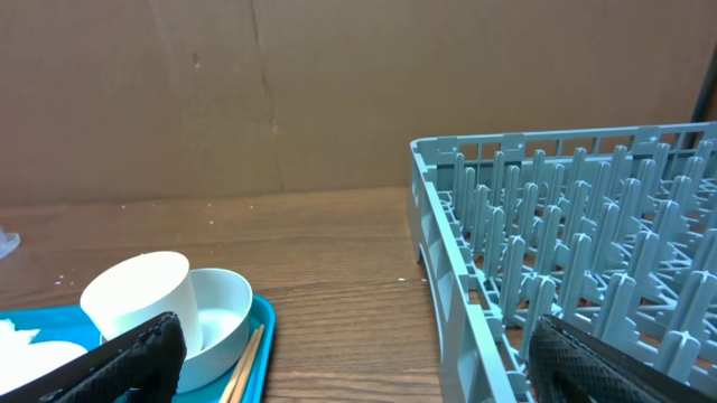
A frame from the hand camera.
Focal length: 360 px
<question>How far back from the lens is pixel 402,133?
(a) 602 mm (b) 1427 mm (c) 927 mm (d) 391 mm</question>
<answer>(a)</answer>
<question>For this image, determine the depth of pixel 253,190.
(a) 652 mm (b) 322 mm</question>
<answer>(a)</answer>
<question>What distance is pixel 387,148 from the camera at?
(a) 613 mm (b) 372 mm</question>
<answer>(a)</answer>
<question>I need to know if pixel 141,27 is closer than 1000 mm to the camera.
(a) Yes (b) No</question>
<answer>(a)</answer>
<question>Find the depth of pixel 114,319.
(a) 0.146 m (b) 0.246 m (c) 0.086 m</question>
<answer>(b)</answer>
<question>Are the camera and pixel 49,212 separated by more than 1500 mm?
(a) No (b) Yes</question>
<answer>(a)</answer>
